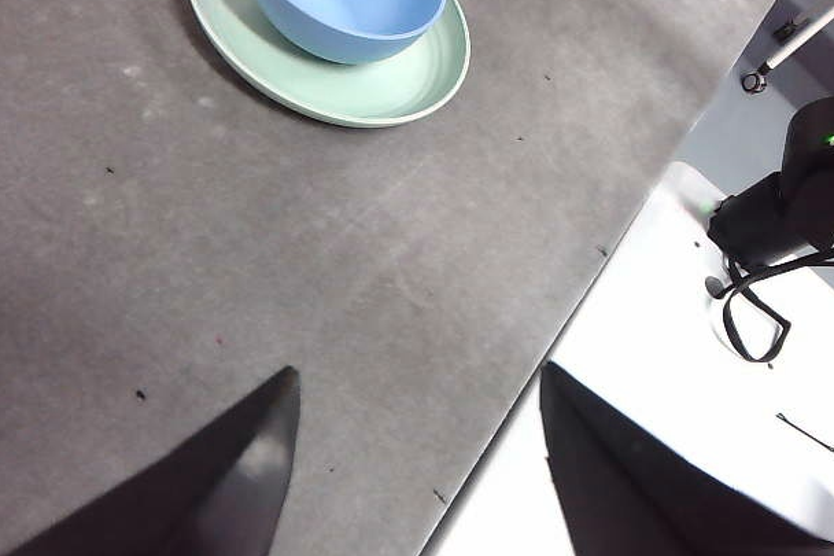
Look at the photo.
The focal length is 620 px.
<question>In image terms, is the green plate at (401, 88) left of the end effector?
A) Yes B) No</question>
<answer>A</answer>
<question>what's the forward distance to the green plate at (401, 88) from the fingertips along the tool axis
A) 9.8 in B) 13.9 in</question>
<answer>B</answer>
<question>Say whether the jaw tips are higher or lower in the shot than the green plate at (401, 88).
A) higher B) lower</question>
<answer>B</answer>
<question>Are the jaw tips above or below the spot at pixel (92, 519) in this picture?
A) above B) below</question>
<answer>A</answer>
